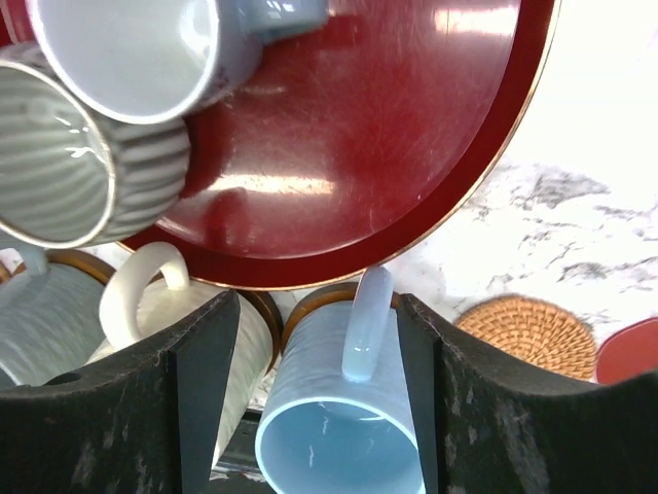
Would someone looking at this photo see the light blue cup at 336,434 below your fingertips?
Yes.

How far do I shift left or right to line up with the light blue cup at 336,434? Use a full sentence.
The arm's lateral step to align the jaws with the light blue cup at 336,434 is 0.009 meters right.

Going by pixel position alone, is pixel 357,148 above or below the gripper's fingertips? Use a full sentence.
In the picture, pixel 357,148 is above the gripper's fingertips.

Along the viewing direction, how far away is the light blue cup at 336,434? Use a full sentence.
From the viewpoint of this photo, the light blue cup at 336,434 is 0.260 meters away.

